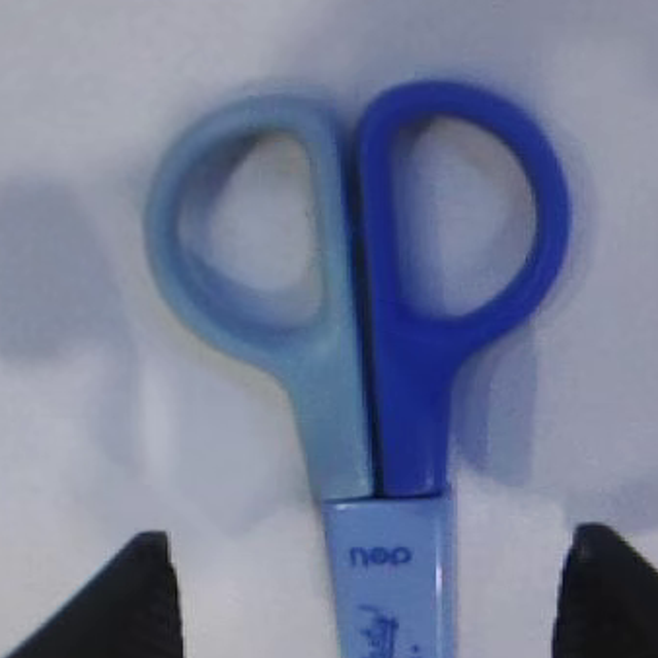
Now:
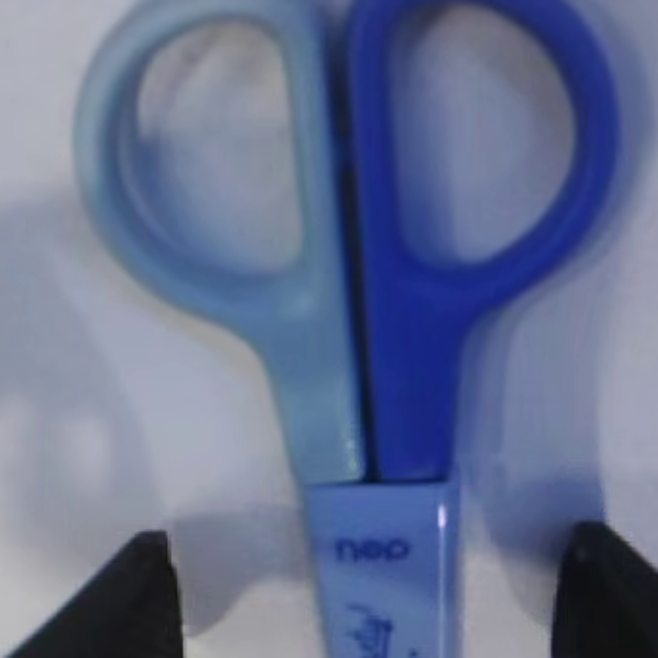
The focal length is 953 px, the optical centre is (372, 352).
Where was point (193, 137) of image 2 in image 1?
[236, 218]
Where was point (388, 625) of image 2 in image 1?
[393, 624]
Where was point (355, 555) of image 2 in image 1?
[365, 561]
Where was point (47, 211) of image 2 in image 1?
[117, 278]
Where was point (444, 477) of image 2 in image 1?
[439, 494]
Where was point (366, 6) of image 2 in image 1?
[373, 119]
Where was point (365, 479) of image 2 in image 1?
[373, 495]
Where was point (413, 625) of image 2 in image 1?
[415, 624]
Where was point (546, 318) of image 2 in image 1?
[519, 361]
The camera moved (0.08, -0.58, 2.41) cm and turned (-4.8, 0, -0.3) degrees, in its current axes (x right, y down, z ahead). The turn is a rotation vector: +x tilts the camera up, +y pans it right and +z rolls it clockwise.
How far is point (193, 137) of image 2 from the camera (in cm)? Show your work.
Match in image 1: (236, 218)
Lens distortion: small
Corrected for the turn = (236, 218) rotated by (4.8, 0, 0.3) degrees = (235, 135)
Disparity in x = 235 - 193 = 42 px
Pixels from centre = 235 - 372 = -137 px
Depth = (focal length · move right - pixels from centre · move ahead) / disparity = (953 · 0.08 - (-137) · 2.41) / 42 = (76.24 - (-330.17)) / 42 = 406.41 / 42 = 9.7 cm
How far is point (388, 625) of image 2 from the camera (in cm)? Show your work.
Match in image 1: (393, 624)
Lens distortion: small
Corrected for the turn = (393, 624) rotated by (4.8, 0, 0.3) degrees = (391, 540)
Disparity in y = 540 - 625 = -85 px
Pixels from centre = 540 - 352 = 188 px
Depth = (focal length · move down - pixels from centre · move ahead) / disparity = (953 · (-0.58) - 188 · 2.41) / (-85) = (-552.74 - 453.08) / (-85) = -1005.82 / (-85) = 11.8 cm
